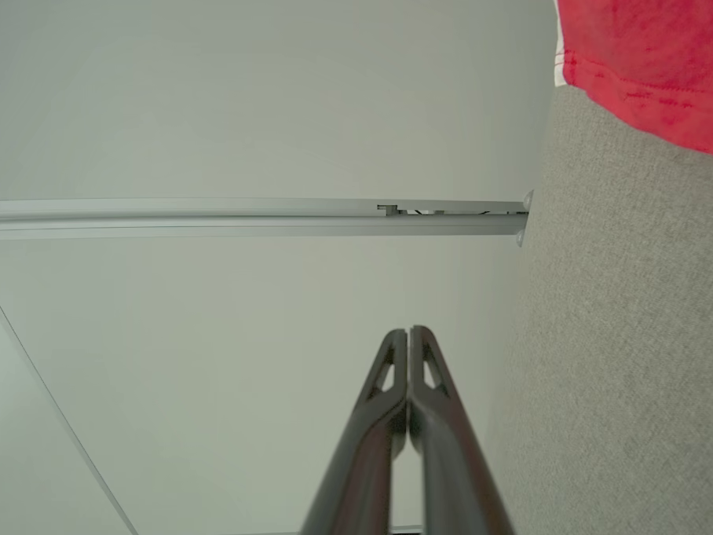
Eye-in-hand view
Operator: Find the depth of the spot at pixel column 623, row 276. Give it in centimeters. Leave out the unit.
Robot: 21.0
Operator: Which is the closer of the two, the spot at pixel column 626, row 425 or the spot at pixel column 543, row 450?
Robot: spot at pixel column 626, row 425
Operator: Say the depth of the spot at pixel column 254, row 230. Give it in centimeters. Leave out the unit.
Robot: 61.2
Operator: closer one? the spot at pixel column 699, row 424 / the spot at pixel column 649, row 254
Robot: spot at pixel column 699, row 424
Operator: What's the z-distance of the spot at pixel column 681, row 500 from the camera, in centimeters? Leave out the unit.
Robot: 14.8
